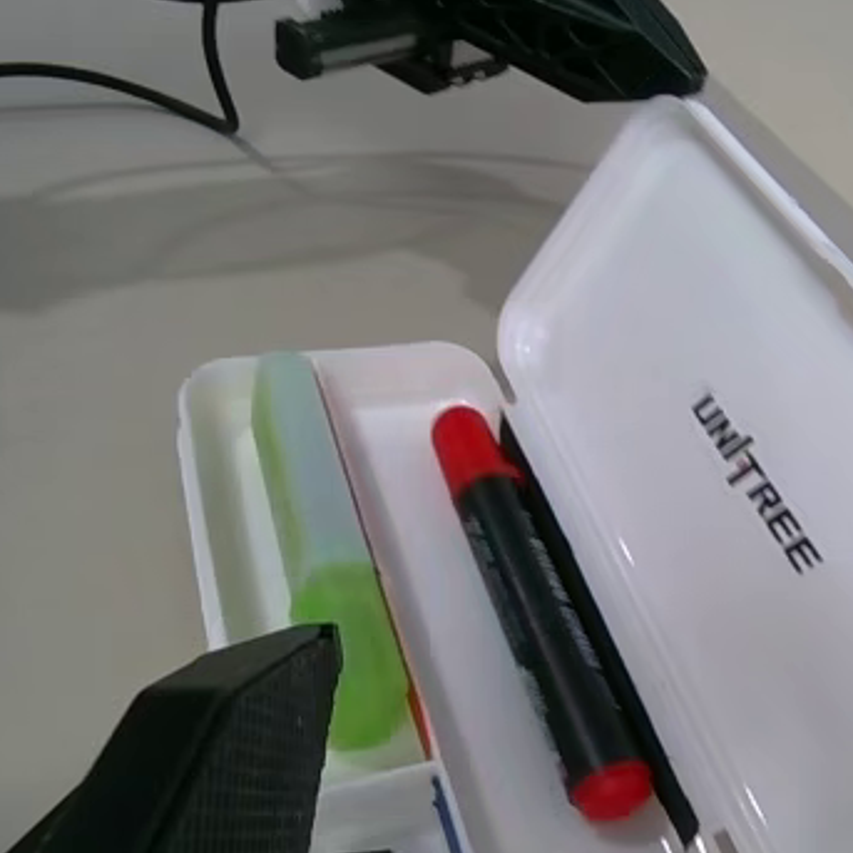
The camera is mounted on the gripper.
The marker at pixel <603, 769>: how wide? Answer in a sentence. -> I'd put it at 17mm.
